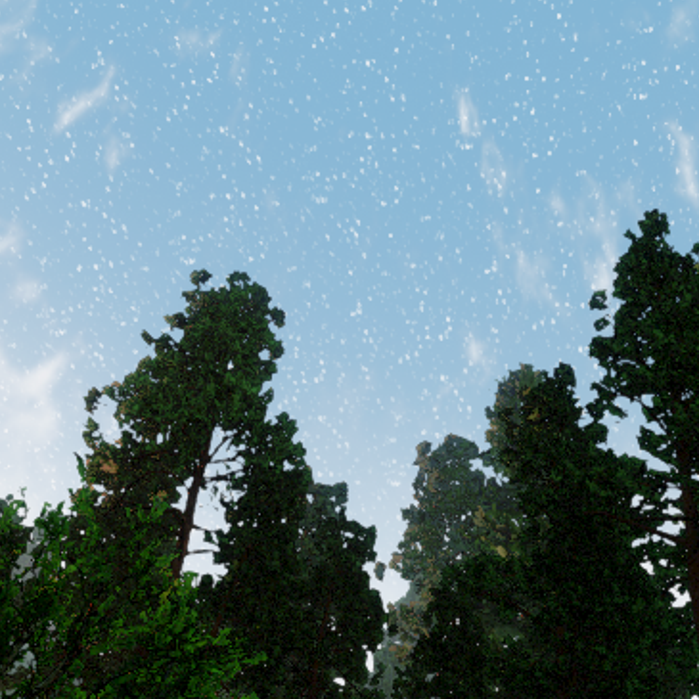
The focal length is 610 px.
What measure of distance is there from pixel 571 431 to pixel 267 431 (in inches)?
872

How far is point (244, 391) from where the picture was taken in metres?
44.7

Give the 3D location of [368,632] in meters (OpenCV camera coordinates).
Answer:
(1.31, 19.91, 40.17)

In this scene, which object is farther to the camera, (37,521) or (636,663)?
(636,663)

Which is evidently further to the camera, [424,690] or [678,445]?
[424,690]

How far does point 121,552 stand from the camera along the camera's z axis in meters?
52.1

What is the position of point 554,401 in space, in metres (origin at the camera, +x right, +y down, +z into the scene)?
(14.63, 4.10, 44.80)

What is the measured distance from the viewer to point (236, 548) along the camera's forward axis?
39.2 meters

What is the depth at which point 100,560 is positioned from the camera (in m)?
9.56

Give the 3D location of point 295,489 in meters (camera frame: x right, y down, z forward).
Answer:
(-4.20, 10.99, 45.86)

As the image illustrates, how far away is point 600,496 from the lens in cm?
3675

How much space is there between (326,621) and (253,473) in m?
14.0

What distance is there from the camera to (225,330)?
56946mm

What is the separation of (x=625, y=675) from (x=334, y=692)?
2054 cm

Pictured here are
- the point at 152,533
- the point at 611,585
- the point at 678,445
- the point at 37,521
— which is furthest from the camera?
the point at 152,533

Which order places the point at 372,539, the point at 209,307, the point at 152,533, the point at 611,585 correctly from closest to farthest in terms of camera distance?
the point at 611,585
the point at 372,539
the point at 152,533
the point at 209,307

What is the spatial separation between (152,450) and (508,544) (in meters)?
43.7

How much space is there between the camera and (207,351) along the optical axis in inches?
2202

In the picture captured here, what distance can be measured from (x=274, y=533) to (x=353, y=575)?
26.2 feet

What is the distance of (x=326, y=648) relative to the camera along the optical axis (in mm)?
39067

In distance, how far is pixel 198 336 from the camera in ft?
185

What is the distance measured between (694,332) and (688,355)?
9.37 feet

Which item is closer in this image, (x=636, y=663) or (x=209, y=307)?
(x=636, y=663)
